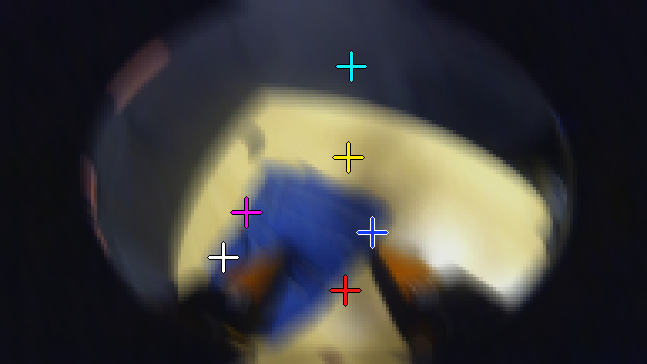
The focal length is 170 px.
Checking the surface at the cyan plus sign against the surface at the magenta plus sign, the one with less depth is the surface at the magenta plus sign.
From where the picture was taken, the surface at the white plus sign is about 21.5 cm away.
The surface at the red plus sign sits 14.5 cm from the camera.
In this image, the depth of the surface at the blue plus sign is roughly 15.2 cm.
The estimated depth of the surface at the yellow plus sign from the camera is 20.5 cm.
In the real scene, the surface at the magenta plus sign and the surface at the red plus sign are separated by 18.6 cm, point to point.
